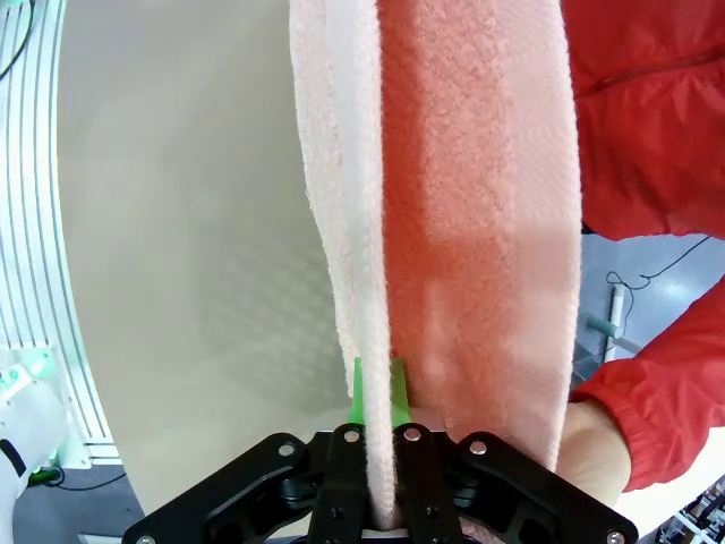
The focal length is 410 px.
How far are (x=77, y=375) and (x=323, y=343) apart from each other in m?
0.44

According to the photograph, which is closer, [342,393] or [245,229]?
[245,229]

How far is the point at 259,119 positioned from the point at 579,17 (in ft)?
1.34

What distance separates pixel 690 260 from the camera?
1.88 meters

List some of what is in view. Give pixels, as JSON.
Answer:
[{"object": "towel", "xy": [441, 217]}]

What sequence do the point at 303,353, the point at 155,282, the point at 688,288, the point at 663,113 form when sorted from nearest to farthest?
the point at 663,113
the point at 155,282
the point at 303,353
the point at 688,288

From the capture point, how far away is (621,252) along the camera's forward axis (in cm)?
172.2

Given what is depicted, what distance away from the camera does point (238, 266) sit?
1.459ft

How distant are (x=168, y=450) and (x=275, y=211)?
0.34 metres

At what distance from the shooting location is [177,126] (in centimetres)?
39.6

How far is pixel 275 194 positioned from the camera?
0.44 meters

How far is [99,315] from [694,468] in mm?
1471

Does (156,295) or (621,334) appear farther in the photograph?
(621,334)

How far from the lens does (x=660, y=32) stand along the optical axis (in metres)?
0.29

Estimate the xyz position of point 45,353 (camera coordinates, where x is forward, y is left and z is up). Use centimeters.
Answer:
(52.1, 52.3, -12.2)

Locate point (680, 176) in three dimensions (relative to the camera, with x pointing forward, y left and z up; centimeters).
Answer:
(33.3, -33.6, 10.9)

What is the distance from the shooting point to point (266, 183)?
433mm

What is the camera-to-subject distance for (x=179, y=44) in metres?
0.38
